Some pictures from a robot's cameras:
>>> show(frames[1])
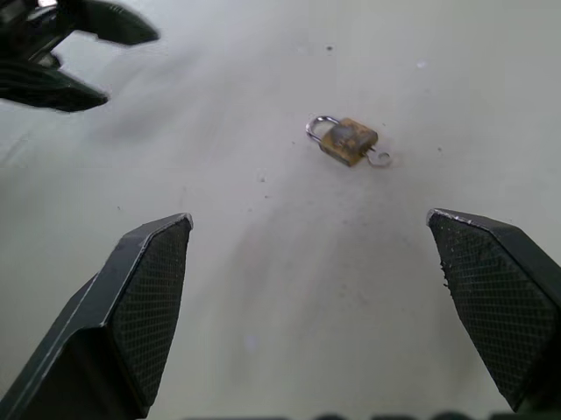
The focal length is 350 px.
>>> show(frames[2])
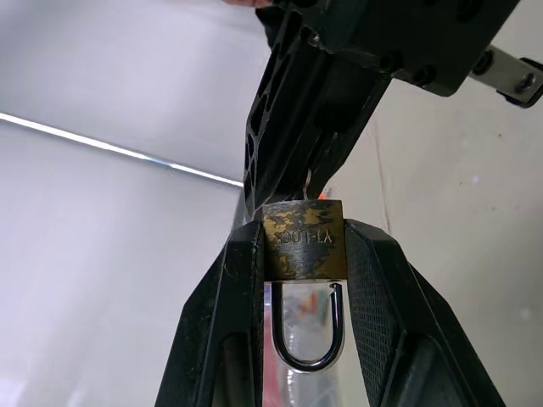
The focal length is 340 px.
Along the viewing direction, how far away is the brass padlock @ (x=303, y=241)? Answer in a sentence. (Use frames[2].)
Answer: The brass padlock @ (x=303, y=241) sits about 0.095 m away.
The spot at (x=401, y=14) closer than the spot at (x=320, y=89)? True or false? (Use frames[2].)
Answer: true
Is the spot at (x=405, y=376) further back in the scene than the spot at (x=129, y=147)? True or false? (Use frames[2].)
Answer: false
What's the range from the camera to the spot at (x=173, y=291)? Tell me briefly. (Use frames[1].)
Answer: Around 0.083 m.
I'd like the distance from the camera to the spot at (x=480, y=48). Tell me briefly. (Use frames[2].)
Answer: About 0.079 m.
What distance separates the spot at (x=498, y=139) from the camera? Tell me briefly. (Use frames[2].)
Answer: Close to 0.203 m.
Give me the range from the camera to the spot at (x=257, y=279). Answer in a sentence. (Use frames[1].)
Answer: It's roughly 0.157 m from the lens.
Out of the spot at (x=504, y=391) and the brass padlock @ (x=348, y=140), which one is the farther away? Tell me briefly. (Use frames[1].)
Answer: The brass padlock @ (x=348, y=140).
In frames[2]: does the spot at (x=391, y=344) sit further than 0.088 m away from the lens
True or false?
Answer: false
